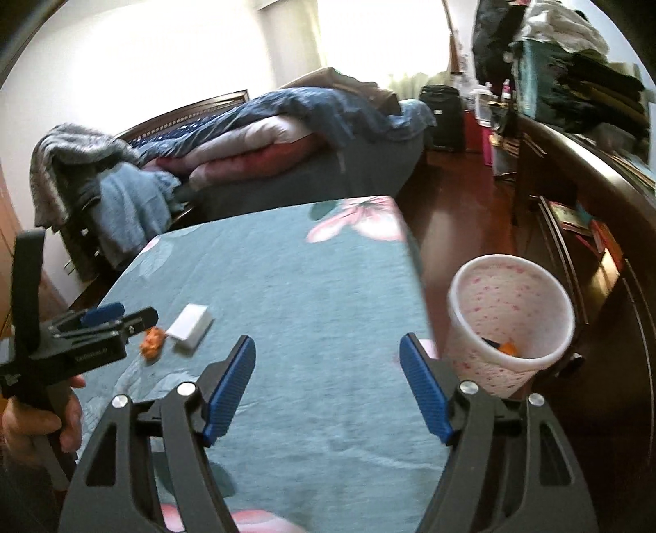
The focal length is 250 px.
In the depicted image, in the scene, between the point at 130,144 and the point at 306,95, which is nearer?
the point at 306,95

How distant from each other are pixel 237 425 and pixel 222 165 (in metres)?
0.780

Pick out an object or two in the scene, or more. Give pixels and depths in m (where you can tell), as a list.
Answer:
- blue blanket (326, 110): 0.537 m
- dark wooden dresser (607, 212)
- pink-speckled white bin (510, 316): 0.416 m
- black suitcase (440, 115): 2.021 m

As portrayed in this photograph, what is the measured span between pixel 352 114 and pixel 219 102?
8.016ft

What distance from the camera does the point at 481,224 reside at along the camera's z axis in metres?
1.219

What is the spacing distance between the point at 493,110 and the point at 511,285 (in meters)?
1.540

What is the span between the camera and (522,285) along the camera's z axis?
0.367 meters

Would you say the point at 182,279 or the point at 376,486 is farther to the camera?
the point at 182,279

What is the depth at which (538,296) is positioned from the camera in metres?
0.337

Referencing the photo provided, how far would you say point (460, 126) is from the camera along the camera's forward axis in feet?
6.673

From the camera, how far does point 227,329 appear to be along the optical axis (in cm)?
25.3

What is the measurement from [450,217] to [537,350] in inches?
45.25

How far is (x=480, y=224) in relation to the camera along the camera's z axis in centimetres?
122.7

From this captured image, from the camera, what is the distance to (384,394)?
0.171 meters

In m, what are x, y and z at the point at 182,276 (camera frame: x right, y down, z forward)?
(-0.235, 0.007, 0.356)

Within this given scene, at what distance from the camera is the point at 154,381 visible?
0.207 m

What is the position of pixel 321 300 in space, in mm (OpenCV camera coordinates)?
(-8, 29, 262)

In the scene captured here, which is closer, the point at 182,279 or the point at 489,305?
the point at 182,279
